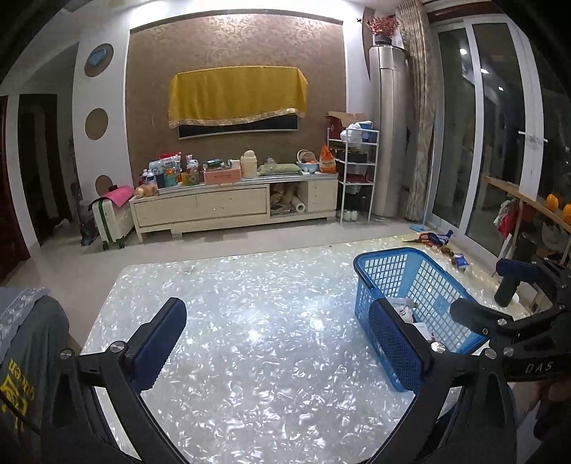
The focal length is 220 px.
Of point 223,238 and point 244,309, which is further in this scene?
point 223,238

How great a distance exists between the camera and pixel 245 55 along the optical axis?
1.500 meters

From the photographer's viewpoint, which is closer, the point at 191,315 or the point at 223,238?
the point at 191,315

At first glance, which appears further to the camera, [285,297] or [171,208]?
[171,208]

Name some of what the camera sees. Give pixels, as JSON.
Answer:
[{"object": "dark cylinder", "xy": [504, 294]}]

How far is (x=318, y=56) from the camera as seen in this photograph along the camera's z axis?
1618 millimetres

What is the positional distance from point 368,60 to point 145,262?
2.858m

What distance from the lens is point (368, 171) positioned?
2025mm

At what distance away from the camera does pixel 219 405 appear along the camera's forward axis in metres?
0.263

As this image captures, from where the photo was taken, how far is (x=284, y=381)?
0.323 m

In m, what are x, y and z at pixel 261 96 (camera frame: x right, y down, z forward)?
(-0.172, -1.248, 1.660)

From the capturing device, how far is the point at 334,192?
193.4 centimetres

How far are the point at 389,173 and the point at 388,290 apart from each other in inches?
72.68

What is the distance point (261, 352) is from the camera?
1.243ft

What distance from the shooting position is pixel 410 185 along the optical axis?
2.034 meters

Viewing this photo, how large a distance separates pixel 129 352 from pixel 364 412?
1.196 feet

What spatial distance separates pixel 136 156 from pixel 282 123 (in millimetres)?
1470

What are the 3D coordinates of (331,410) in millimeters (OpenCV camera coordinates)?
(82, 280, 265)
